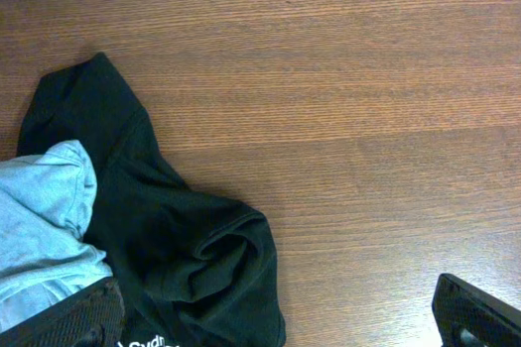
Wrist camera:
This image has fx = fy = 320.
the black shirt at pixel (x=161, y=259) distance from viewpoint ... 26.4 cm.
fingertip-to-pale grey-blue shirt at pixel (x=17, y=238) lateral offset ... Left: 19.3 cm.
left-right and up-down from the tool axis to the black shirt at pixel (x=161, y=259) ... Left: 9.7 cm / down: 10.3 cm.
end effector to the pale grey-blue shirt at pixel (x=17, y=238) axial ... 12.0 cm.
